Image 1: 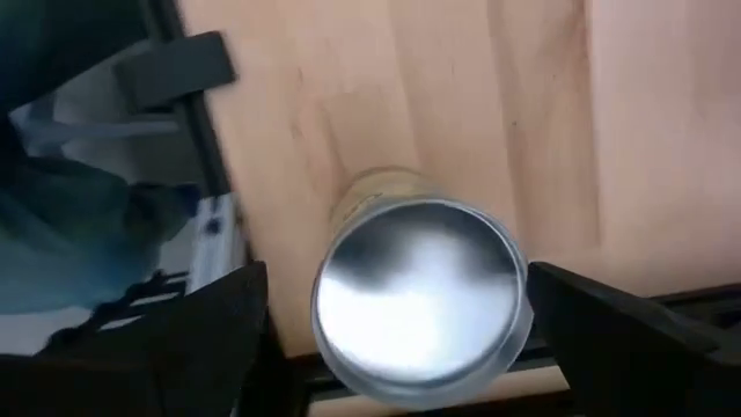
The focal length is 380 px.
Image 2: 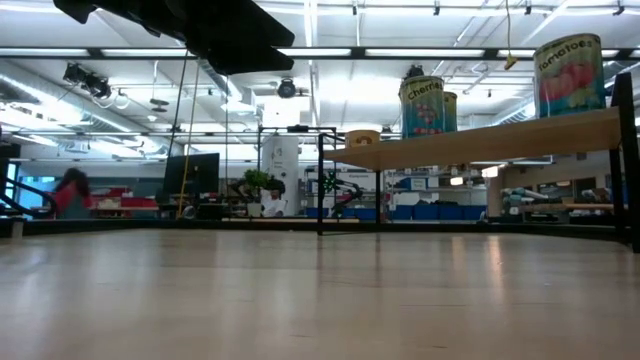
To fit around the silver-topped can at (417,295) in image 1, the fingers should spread 67 millimetres.
